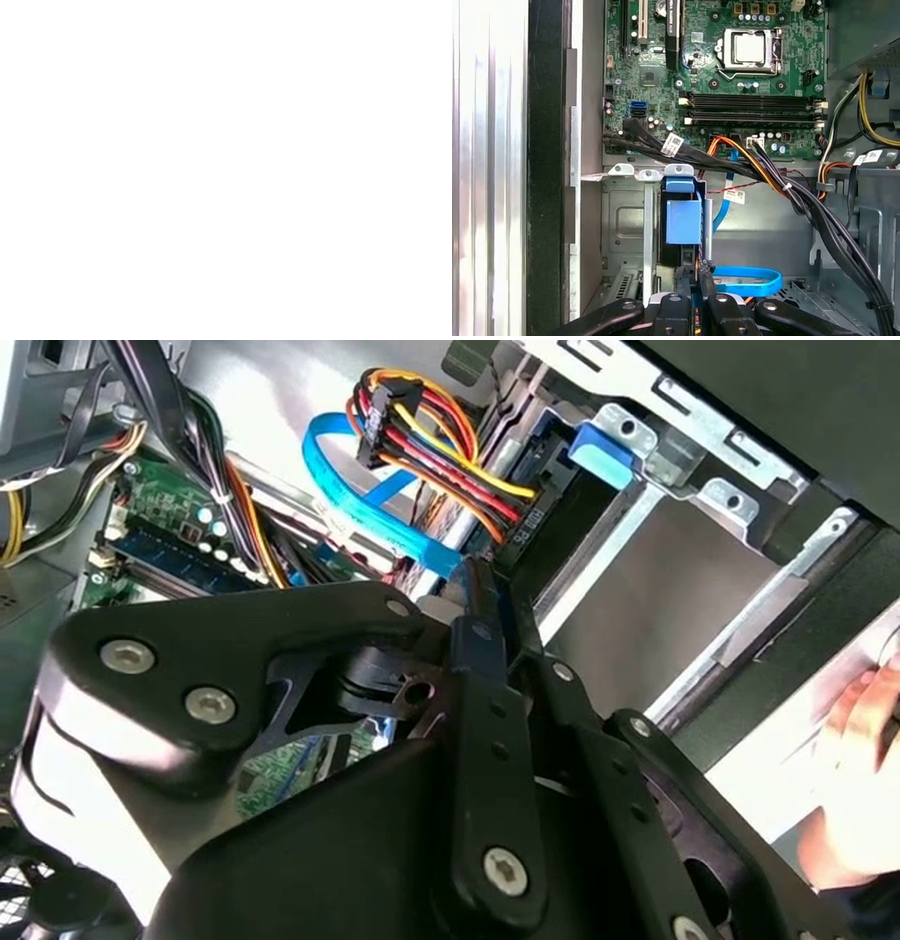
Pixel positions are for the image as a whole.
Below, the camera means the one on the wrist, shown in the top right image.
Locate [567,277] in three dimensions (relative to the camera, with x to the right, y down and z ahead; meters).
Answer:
(-0.059, 0.058, 0.152)

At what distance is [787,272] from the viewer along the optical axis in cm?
32.8

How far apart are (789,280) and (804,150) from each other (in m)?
0.153

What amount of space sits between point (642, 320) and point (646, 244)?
2.51 inches

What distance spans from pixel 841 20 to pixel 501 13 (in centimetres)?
38.0

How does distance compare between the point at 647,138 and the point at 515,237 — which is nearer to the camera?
the point at 647,138

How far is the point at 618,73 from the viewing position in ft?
0.985

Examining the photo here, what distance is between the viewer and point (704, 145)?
11.94 inches

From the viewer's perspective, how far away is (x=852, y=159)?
318mm

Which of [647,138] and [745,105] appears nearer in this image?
[647,138]

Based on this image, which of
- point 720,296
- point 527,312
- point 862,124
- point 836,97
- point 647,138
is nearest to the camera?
point 720,296

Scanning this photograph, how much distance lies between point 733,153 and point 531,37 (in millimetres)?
191

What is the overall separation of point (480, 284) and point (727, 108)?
347 millimetres

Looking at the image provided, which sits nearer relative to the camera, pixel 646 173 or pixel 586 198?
pixel 646 173

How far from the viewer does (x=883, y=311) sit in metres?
0.192

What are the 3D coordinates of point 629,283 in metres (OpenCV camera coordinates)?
(-0.047, 0.114, 0.284)

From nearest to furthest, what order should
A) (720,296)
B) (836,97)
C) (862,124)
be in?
1. (720,296)
2. (862,124)
3. (836,97)

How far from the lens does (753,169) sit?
0.261 meters

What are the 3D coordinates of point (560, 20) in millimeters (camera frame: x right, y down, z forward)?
(-60, -79, 144)

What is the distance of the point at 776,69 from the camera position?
0.991 feet

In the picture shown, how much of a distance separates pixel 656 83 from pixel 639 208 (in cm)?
14.0

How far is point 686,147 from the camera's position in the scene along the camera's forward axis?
23.3 centimetres

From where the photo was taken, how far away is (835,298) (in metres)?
0.286
